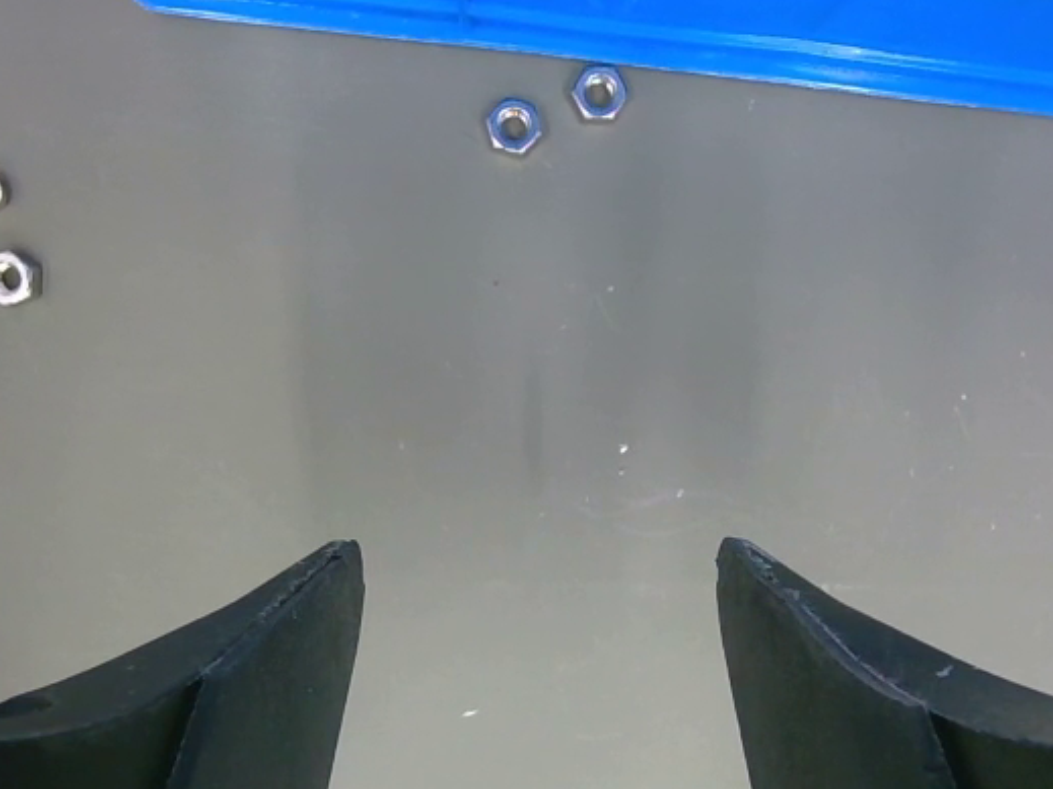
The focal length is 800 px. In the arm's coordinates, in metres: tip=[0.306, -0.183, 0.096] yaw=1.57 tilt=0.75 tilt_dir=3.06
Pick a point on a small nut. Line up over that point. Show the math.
Small nut: at (9, 274)
Going straight down, the gripper lands at: (522, 489)
Offset right in the image ≈ -0.139 m
Offset up in the image ≈ 0.062 m
Image right, in the arm's axes = (cos(yaw), sin(yaw)) = (cos(1.57), sin(1.57)) = (0.001, 1.000)
Image up, in the arm's axes = (-sin(yaw), cos(yaw)) = (-1.000, 0.001)
Move = offset right × image right + offset up × image up = -0.139 × (0.001, 1.000) + 0.062 × (-1.000, 0.001) = (-0.062, -0.139) m
Goal = tip + move = (0.306, -0.183) + (-0.062, -0.139) = (0.244, -0.322) m
Distance to move = √((-0.062)² + (-0.139)²) = 0.152 m
Lined up before the move (within 0.02 m)? 0.152 ≥ 0.02, so no
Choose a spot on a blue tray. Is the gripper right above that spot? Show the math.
Blue tray: at (1051, 41)
Going straight down, the gripper lands at: (522, 489)
Offset right in the image ≈ 0.115 m
Offset up in the image ≈ 0.105 m
Image right, in the arm's axes = (cos(yaw), sin(yaw)) = (cos(1.57), sin(1.57)) = (0.001, 1.000)
Image up, in the arm's axes = (-sin(yaw), cos(yaw)) = (-1.000, 0.001)
Move = offset right × image right + offset up × image up = 0.115 × (0.001, 1.000) + 0.105 × (-1.000, 0.001) = (-0.105, 0.115) m
Goal = tip + move = (0.306, -0.183) + (-0.105, 0.115) = (0.201, -0.068) m
Distance to move = √((-0.105)² + 0.115²) = 0.156 m
Lined up (within 0.02 m)? 0.156 ≥ 0.02, so no
